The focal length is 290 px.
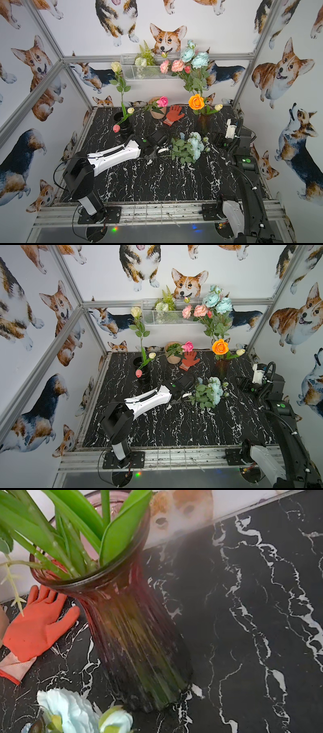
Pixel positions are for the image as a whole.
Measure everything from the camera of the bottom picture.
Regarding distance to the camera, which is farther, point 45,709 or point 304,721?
point 304,721

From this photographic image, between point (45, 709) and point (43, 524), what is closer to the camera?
point (43, 524)

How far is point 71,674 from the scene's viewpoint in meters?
0.421

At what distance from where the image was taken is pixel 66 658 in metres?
0.443

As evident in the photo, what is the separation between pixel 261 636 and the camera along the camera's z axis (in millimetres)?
390

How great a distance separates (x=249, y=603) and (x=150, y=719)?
0.193 meters

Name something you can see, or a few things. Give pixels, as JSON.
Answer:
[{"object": "dark red glass vase", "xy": [130, 642]}]

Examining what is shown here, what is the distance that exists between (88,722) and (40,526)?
143mm

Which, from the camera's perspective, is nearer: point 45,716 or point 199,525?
point 45,716

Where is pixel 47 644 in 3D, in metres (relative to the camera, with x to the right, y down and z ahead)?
(-0.187, 0.050, 0.456)

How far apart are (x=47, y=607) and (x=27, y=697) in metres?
0.154

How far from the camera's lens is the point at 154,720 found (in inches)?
13.77

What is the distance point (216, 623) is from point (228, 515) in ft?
0.673

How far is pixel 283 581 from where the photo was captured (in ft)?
1.425

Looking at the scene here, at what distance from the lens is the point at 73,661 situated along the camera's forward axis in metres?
0.436

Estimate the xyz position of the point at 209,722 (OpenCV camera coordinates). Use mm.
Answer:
(52, 118, 336)

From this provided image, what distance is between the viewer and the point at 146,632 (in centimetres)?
27.4

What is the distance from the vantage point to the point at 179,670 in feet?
1.062
